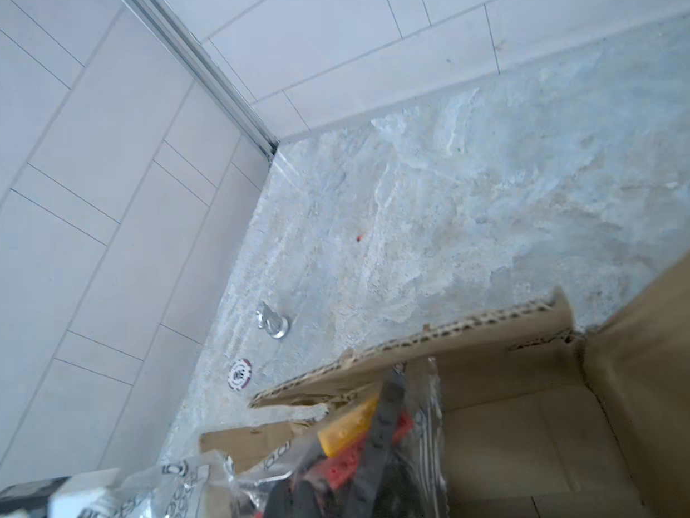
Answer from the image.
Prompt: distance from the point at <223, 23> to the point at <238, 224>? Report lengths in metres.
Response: 0.300 m

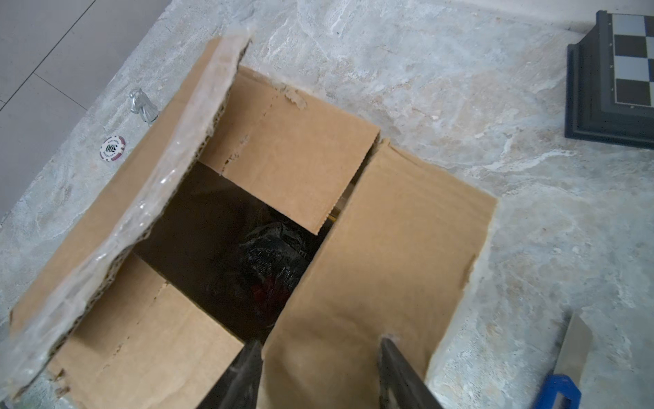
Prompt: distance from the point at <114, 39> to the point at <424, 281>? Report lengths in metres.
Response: 0.641 m

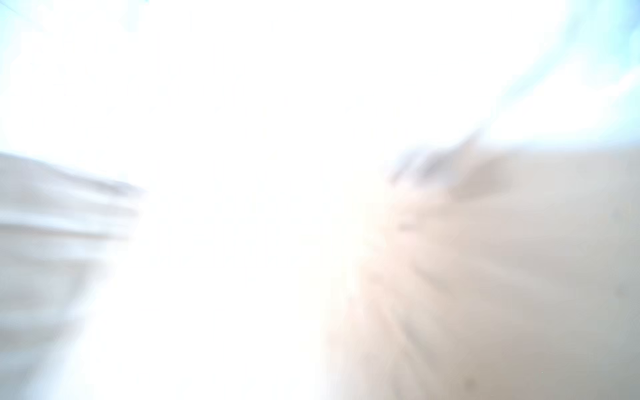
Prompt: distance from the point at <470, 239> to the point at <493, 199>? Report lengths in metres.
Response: 0.033 m

